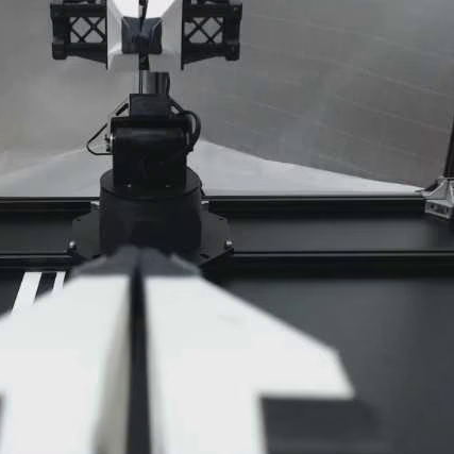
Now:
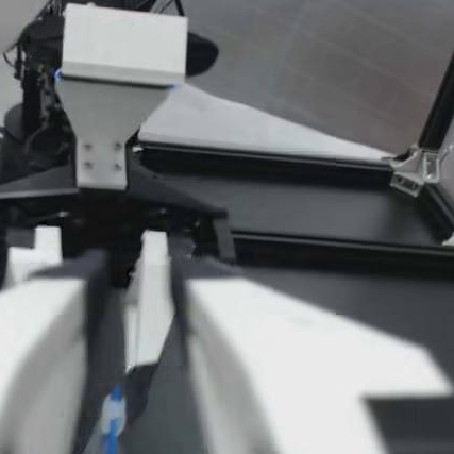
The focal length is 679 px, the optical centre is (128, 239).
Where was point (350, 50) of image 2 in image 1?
[375, 107]
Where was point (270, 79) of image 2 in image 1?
[311, 139]
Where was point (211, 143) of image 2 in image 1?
[265, 193]
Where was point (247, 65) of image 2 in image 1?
[290, 131]
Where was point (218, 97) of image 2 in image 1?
[269, 160]
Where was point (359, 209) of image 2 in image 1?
[397, 230]
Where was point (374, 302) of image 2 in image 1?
[412, 293]
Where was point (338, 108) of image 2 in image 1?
[374, 157]
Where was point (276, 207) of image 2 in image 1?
[325, 234]
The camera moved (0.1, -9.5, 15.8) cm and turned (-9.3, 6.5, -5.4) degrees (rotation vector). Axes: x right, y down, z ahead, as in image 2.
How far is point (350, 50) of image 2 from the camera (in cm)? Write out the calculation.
Match in image 1: (375, 107)
Lens distortion: small
Without the rotation = (375, 107) rotated by (9.3, -6.5, 5.4) degrees = (316, 16)
Parallax in x = 316 - 350 = -34 px
Pixels from centre = 316 - 128 = 188 px
Depth = (focal length · move right - pixels from centre · move ahead) / parallax = (679 · 0.1 - 188 · 15.8) / (-34) = (67.9 - 2970.4) / (-34) = -2902.5 / (-34) = 85.4 cm
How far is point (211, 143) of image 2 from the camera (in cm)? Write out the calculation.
Match in image 1: (265, 193)
Lens distortion: small
Without the rotation = (265, 193) rotated by (9.3, -6.5, 5.4) degrees = (197, 92)
Parallax in y = 92 - 143 = -51 px
Pixels from centre = 92 - 239 = -147 px
Depth = (focal length · move down - pixels from centre · move ahead) / parallax = (679 · (-9.5) - (-147) · 15.8) / (-51) = (-6450.5 - (-2322.6)) / (-51) = -4127.9 / (-51) = 80.9 cm
